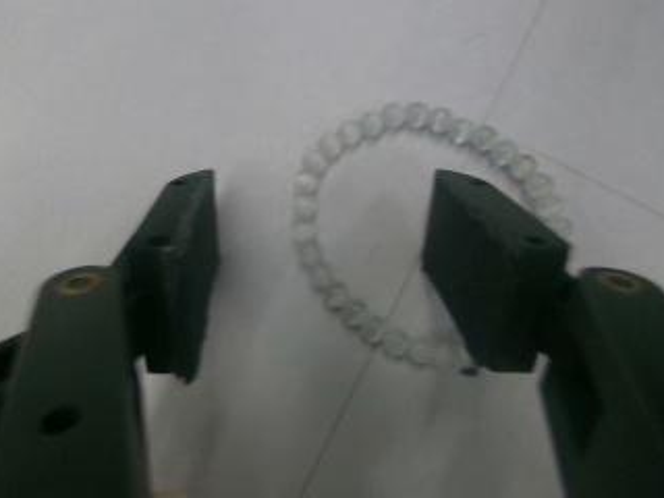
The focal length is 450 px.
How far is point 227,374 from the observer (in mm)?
100

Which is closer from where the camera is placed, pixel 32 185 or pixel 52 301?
pixel 52 301

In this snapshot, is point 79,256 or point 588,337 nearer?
point 588,337

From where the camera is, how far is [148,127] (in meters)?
0.108

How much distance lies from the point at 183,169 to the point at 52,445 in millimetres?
75

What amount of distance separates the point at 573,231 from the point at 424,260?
38 mm

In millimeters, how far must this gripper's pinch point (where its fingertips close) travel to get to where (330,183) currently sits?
12

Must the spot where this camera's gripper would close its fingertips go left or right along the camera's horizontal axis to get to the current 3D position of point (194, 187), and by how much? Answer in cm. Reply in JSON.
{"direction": "left", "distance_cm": 2.2}

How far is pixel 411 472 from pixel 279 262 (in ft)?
0.181

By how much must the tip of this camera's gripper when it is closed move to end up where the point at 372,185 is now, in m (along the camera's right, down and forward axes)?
(0.014, -0.011, 0.003)

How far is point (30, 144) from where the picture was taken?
105 mm

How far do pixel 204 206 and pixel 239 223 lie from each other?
24 mm

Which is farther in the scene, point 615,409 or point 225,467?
point 225,467

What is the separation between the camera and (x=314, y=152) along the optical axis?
4.36 inches

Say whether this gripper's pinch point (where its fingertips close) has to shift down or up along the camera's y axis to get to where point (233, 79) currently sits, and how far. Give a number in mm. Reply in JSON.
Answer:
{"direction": "up", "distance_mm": 38}

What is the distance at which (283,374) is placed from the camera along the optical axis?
10.2 centimetres

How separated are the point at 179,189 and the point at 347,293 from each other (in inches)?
1.76

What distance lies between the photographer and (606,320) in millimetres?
64

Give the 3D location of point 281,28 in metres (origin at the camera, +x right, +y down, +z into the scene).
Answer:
(-0.013, -0.057, 0.116)

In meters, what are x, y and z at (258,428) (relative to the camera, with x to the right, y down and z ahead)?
(-0.017, 0.040, 0.099)

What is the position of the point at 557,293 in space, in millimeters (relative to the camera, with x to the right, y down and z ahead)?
(35, 7, 74)

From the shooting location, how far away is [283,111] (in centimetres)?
11.2

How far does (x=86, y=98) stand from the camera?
10.8 centimetres

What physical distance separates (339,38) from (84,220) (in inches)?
3.10

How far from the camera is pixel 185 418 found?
9.8 centimetres
